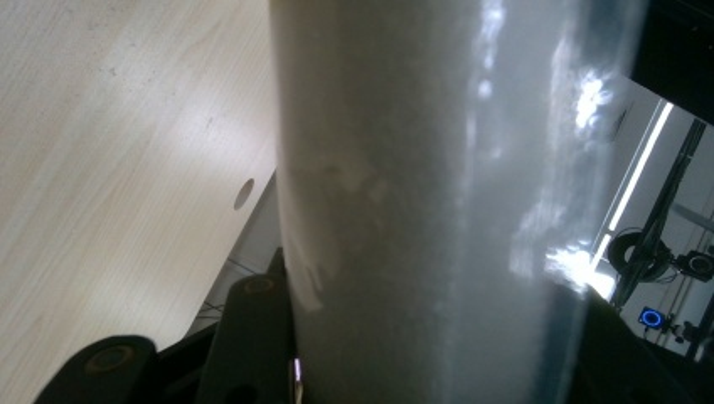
Estimate how far from the lens point (100, 206) is. A rough figure will do. approximately 233 mm
what depth is point (204, 103) at
A rough figure will do. approximately 298 mm
Say the depth of point (26, 300). A rough figure will do. approximately 212 mm
Compute the depth of point (236, 133) in camera coordinates. A rough figure will do. approximately 388 mm
